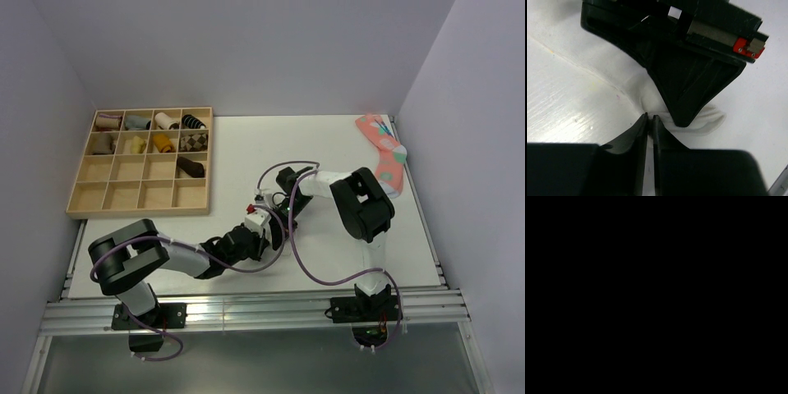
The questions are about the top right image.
Current distance from fingertips to the white socks near column 706, row 120?
A: 11.5 in
B: 24.1 in
C: 5.5 in
D: 2.6 in
Answer: D
